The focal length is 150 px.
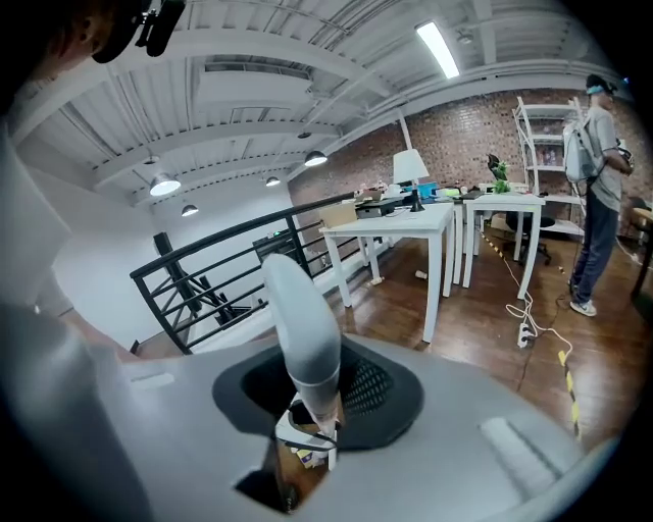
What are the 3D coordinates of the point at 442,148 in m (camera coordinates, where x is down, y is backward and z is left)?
(-2.088, -2.158, -2.291)

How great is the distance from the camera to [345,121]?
336.9cm

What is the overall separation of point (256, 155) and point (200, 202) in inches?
109.39

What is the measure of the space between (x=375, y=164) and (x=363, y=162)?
1.241ft

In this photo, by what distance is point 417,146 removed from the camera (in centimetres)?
248.9

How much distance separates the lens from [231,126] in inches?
83.20

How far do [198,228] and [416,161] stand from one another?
6474mm

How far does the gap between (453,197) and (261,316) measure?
2.08 meters

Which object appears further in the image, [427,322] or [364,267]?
[364,267]

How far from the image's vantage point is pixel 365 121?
117.63 inches

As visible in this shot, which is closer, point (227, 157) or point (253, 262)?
point (227, 157)

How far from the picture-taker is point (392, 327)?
1.02 meters

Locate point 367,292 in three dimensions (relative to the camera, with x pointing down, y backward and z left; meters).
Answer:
(0.364, -1.532, -0.460)

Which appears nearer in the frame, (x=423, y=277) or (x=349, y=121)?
(x=423, y=277)

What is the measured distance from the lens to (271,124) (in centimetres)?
254.4

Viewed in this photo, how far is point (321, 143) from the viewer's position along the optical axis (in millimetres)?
4425

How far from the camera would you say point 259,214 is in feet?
19.87

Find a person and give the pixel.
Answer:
[597,194]
